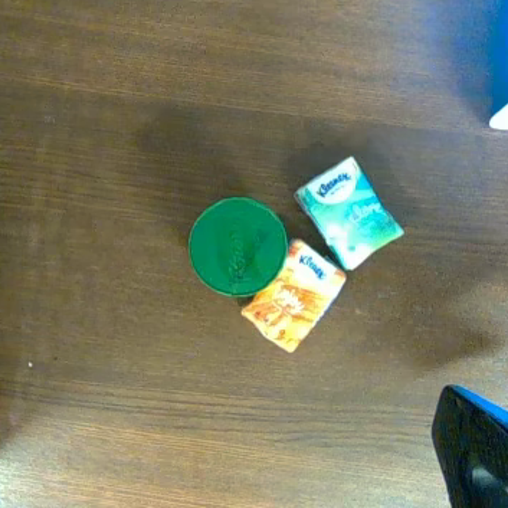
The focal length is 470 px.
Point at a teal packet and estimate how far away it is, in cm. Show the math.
Position in the image: (338, 199)
Opposite edges: (322, 174), (375, 250)
Span in the image = √((375 − 322)² + (250 − 174)²) = 93 px
Physical span ≈ 7.1 cm
Distance from the camera = focal length × physical span ÷ span in the image = 470 × 7.1 ÷ 93 = 35.9 cm
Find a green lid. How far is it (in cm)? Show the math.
Position in the image: (239, 242)
Opposite edges: (203, 280), (272, 211)
Span in the image = √((272 − 203)² + (280 − 211)²) = 98 px
Physical span ≈ 6.5 cm
Distance from the camera = focal length × physical span ÷ span in the image = 470 × 6.5 ÷ 98 = 31.2 cm
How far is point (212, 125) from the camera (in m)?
0.396
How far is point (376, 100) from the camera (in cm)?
39.2
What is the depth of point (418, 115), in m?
0.391
